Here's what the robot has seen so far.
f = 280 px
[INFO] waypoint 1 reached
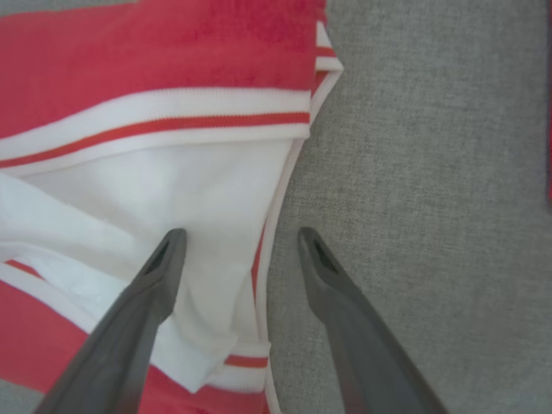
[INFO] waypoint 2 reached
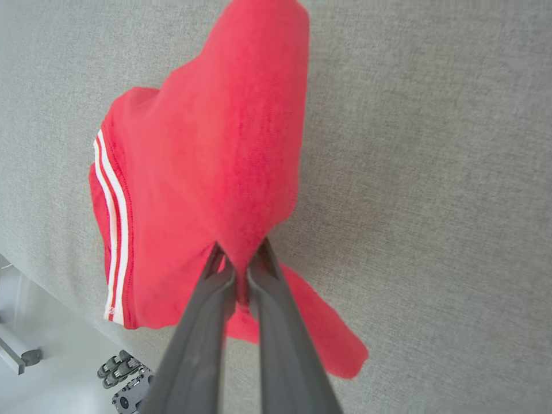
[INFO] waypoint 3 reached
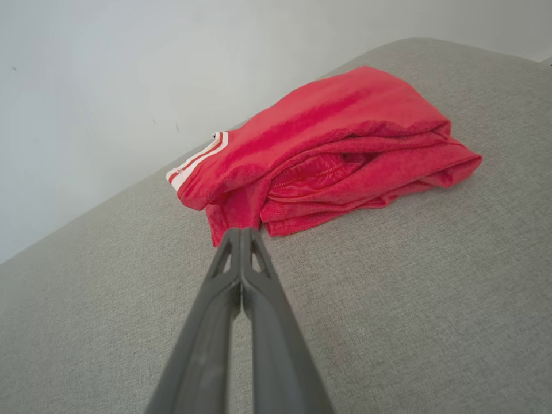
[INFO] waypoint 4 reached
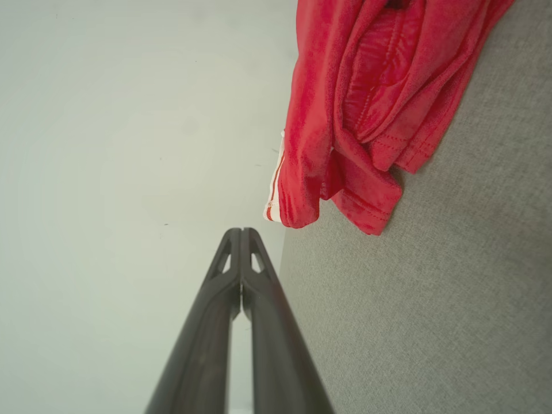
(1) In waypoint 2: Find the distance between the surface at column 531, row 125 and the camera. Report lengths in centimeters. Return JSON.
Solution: {"answer_cm": 12.7}
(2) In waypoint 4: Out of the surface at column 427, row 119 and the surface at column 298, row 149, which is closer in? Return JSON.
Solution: {"answer": "surface at column 427, row 119"}
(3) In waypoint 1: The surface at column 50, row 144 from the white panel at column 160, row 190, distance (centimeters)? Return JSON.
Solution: {"answer_cm": 4.5}
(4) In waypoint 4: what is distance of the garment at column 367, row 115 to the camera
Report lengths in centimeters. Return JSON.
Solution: {"answer_cm": 15.4}
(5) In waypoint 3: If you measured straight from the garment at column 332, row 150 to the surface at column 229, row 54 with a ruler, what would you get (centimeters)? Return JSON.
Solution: {"answer_cm": 42.1}
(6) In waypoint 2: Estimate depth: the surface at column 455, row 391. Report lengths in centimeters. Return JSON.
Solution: {"answer_cm": 14.6}
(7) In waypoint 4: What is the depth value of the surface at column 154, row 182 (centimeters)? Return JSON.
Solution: {"answer_cm": 57.2}
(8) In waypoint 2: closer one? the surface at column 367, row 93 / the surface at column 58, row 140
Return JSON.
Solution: {"answer": "surface at column 367, row 93"}
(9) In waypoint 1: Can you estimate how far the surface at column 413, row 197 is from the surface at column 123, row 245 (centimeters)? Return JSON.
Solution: {"answer_cm": 10.7}
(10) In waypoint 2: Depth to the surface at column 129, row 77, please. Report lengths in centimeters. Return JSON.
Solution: {"answer_cm": 21.6}
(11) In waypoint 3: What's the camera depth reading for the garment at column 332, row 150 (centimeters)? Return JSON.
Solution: {"answer_cm": 20.2}
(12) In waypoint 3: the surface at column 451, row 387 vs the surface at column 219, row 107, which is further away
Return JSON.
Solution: {"answer": "surface at column 219, row 107"}
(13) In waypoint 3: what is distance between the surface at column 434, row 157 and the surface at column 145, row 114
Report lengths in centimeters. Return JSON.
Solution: {"answer_cm": 52.8}
